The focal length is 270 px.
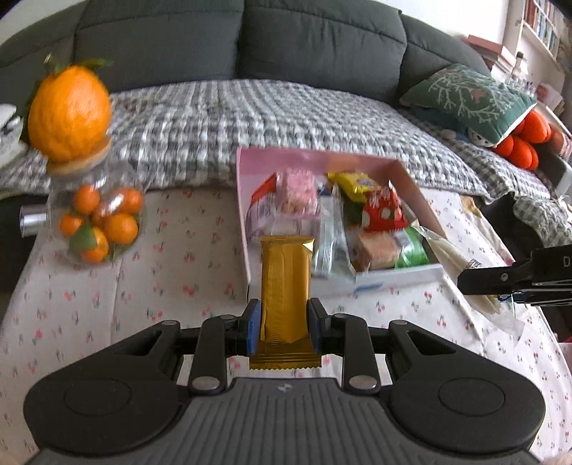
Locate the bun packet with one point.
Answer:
(461, 267)

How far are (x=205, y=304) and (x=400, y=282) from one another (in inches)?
8.33

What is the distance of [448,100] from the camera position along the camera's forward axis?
2.011 feet

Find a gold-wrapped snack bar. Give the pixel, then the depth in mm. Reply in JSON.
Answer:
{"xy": [284, 282], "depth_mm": 161}

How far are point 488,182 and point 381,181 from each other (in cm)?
38.3

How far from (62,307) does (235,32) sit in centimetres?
85.1

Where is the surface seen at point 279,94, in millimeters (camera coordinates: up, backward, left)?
(373, -596, 11)

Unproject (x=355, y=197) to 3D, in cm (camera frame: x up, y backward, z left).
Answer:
(5.5, -31.6, -8.9)

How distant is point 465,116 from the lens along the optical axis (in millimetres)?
585

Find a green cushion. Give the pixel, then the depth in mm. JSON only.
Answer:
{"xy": [471, 98], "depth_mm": 560}

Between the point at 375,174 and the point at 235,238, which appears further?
the point at 375,174

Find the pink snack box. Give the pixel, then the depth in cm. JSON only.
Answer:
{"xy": [410, 182], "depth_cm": 35.2}

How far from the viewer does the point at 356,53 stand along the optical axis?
26.96 inches

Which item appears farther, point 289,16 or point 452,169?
point 289,16

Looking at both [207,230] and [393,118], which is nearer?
[207,230]

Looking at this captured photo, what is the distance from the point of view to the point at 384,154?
1.396 ft

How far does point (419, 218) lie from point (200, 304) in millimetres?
303

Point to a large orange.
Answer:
[70, 112]

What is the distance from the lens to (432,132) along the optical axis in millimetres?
699

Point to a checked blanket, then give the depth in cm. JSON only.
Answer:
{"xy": [271, 118], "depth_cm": 41.4}

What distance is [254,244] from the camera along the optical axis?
0.881ft

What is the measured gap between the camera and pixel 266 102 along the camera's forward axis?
0.515 meters

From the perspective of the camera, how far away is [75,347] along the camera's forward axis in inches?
7.39
